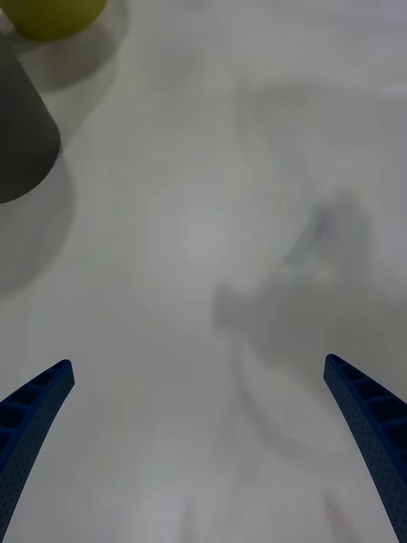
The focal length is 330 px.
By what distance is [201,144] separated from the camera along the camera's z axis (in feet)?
1.302

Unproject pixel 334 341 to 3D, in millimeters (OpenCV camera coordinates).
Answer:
(123, 63, 309)

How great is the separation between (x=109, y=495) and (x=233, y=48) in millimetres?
531

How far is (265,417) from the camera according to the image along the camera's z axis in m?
0.296

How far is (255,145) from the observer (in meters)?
0.387

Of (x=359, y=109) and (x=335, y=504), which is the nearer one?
(x=335, y=504)

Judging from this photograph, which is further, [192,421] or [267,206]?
[267,206]

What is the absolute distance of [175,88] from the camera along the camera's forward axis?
429mm

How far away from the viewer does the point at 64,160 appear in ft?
1.366

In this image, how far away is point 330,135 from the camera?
1.248 ft

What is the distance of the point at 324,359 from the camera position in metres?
0.305

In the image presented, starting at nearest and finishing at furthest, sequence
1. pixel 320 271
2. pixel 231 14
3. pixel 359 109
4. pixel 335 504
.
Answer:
pixel 335 504 → pixel 320 271 → pixel 359 109 → pixel 231 14

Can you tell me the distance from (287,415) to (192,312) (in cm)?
12.9

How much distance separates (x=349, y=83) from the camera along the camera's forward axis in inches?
15.73

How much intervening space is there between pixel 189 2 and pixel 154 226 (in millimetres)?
355

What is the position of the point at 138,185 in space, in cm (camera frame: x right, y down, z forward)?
(-7.5, -10.3, 39.1)

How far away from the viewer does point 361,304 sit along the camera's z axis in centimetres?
31.6

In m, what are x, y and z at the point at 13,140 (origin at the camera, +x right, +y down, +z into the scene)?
(-0.201, -0.141, 0.351)

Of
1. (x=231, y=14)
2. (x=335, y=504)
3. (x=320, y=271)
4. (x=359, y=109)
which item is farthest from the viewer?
(x=231, y=14)

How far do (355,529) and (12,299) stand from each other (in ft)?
1.280

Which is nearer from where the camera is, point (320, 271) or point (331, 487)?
point (331, 487)

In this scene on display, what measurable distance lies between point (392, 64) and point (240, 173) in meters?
0.235

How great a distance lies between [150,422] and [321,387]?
160 millimetres
